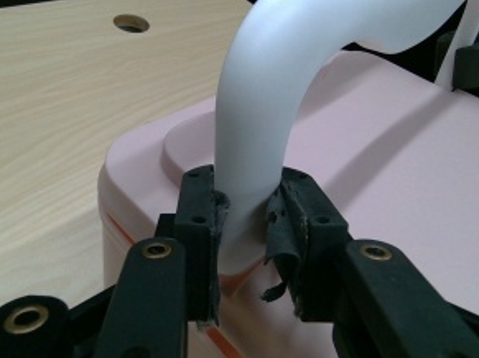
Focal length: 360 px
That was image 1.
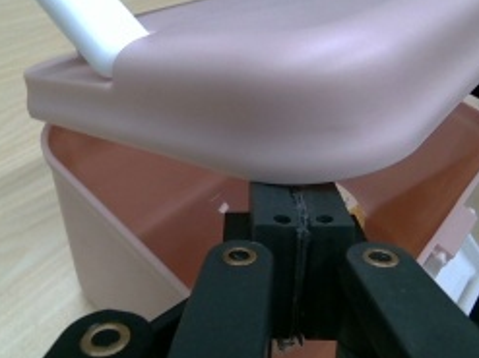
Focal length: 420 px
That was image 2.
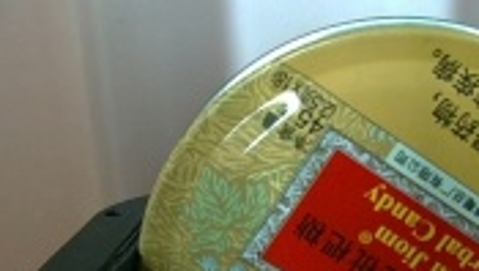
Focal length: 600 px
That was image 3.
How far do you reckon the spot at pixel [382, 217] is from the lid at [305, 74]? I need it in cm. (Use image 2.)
Approximately 27.7 centimetres.
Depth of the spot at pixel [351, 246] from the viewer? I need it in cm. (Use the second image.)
About 8.1 centimetres from the camera.
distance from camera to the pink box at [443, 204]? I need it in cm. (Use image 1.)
The depth is 16.7 centimetres.
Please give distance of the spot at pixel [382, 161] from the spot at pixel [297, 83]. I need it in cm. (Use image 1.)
Straight line: 11.4 centimetres.
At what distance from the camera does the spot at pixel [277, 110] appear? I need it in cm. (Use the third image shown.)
6.8 centimetres, roughly.
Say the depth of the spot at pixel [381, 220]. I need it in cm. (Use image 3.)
Maybe 6.8 centimetres.
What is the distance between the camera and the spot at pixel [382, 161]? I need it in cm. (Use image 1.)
Roughly 18.1 centimetres from the viewpoint.
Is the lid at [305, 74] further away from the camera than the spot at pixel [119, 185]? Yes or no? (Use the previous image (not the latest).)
No
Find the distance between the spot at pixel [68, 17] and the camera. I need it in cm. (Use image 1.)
The camera is 45.1 centimetres from the spot at pixel [68, 17].
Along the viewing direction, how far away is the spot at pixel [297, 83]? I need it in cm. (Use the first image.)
I'd estimate 8.4 centimetres.
